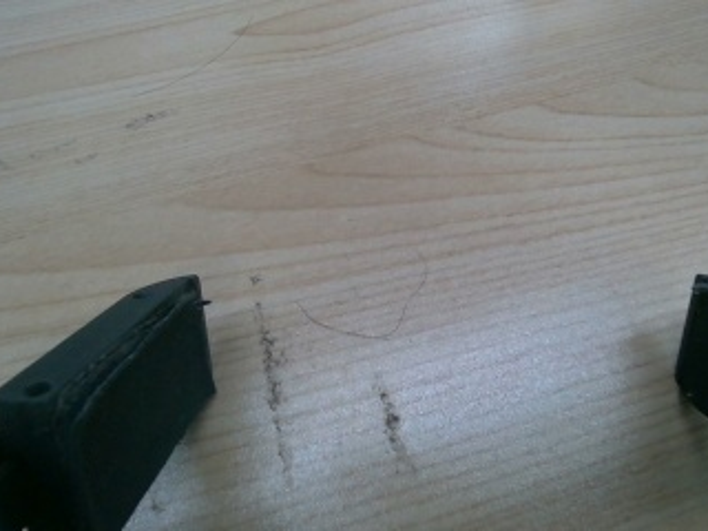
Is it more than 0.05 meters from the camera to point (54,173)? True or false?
True
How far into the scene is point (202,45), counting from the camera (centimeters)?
The depth is 14.3 centimeters.
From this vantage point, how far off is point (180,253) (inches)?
Depth: 4.4 inches.
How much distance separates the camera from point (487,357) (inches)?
It's roughly 3.8 inches from the lens.
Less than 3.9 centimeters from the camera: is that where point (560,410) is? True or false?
False
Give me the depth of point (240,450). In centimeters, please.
That's 9.3 centimeters.
